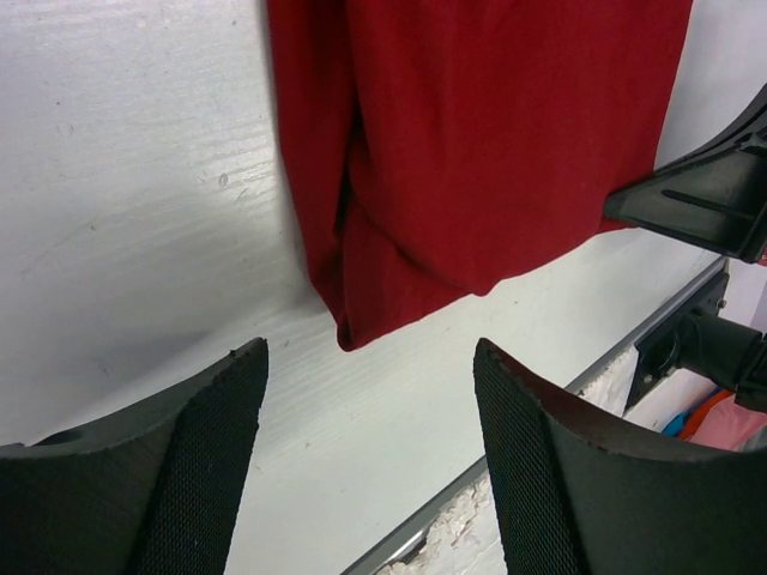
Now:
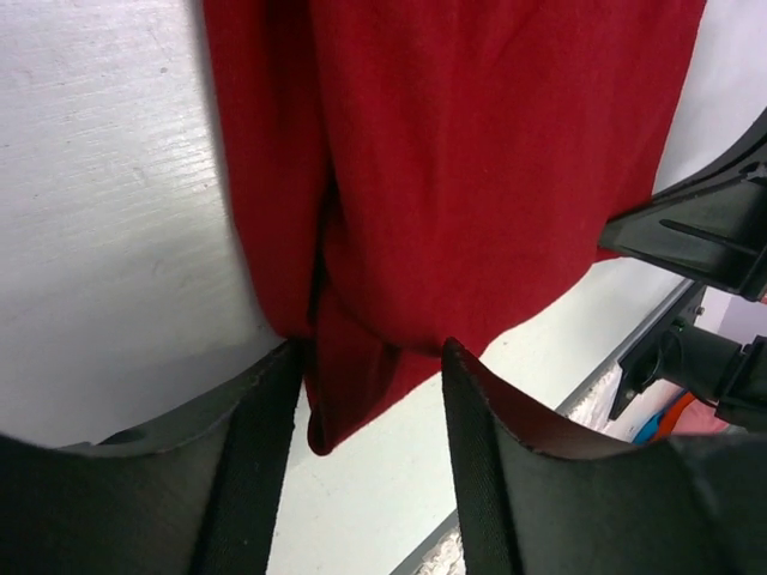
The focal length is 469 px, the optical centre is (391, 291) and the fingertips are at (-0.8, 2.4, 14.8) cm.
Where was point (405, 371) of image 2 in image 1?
[420, 295]
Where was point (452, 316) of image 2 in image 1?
[461, 252]
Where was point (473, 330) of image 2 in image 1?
[480, 268]
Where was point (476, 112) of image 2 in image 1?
[479, 72]
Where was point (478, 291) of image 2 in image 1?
[485, 232]
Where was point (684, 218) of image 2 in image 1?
[685, 188]
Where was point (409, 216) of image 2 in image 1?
[419, 153]
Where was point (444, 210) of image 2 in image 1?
[451, 152]
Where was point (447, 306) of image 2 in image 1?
[456, 241]
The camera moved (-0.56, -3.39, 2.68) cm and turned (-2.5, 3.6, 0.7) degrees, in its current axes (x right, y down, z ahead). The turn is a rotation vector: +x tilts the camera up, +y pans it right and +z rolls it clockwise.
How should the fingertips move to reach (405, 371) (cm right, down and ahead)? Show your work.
Match in image 1: (420, 295)
Lens distortion: small
With the camera's turn undone = (420, 295) rotated by (2.5, -3.6, -0.7) degrees = (390, 274)
Shift in y = 274 - 371 = -97 px
Pixels from centre = 274 - 291 = -17 px
Depth = (focal length * move down - pixels from centre * move ahead) / shift = (469 * (-3.39) - (-17) * 2.68) / (-97) = (-1589.91 - (-45.56)) / (-97) = -1544.35 / (-97) = 15.9 cm
Right of the camera = (x - centre x) * depth / focal length = (405 - 391) * 15.9 / 469 = 0.5 cm
Down from the camera = (y - centre y) * depth / focal length = (371 - 291) * 15.9 / 469 = 2.7 cm
From the fingertips = (right, down, depth) - fingertips = (0.5, 2.7, 15.9) - (-0.8, 2.4, 14.8) = (1.3, 0.3, 1.1) cm
Between the fingers? yes
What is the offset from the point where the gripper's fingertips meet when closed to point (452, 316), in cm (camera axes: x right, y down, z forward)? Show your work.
Match in image 1: (461, 252)
Lens distortion: small
With the camera's turn undone = (461, 252) rotated by (2.5, -3.6, -0.7) degrees = (431, 231)
Shift in y = 231 - 316 = -85 px
Pixels from centre = 231 - 291 = -60 px
Depth = (focal length * move down - pixels from centre * move ahead) / shift = (469 * (-3.39) - (-60) * 2.68) / (-85) = (-1589.91 - (-160.8)) / (-85) = -1429.11 / (-85) = 16.8 cm
Right of the camera = (x - centre x) * depth / focal length = (452 - 391) * 16.8 / 469 = 2.2 cm
Down from the camera = (y - centre y) * depth / focal length = (316 - 291) * 16.8 / 469 = 0.9 cm
From the fingertips = (right, down, depth) - fingertips = (2.2, 0.9, 16.8) - (-0.8, 2.4, 14.8) = (3.0, -1.5, 2.0) cm
Between the fingers? no
